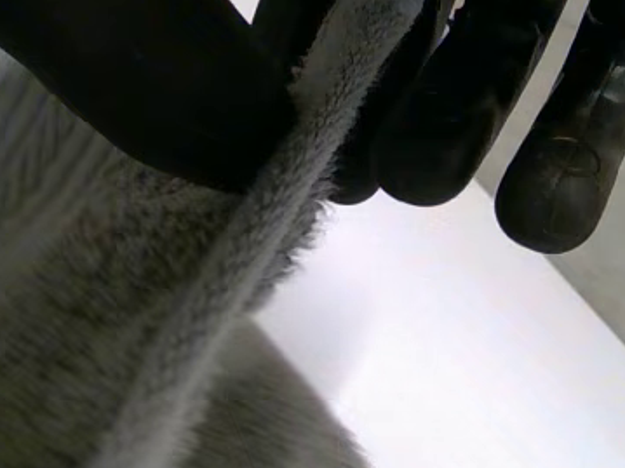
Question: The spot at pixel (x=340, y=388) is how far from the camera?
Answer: About 27.1 cm.

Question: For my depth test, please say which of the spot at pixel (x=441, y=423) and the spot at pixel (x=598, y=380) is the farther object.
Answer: I'd go with the spot at pixel (x=598, y=380).

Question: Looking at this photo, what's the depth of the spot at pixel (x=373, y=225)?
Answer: Looks like 40.1 cm.

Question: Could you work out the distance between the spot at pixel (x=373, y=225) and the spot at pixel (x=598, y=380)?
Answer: Just about 20.7 cm.

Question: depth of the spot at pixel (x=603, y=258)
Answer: Its depth is about 56.7 cm.

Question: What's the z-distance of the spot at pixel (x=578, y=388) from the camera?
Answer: I'd estimate 43.4 cm.

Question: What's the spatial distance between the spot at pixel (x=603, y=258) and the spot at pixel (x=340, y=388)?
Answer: That's roughly 37.9 cm.

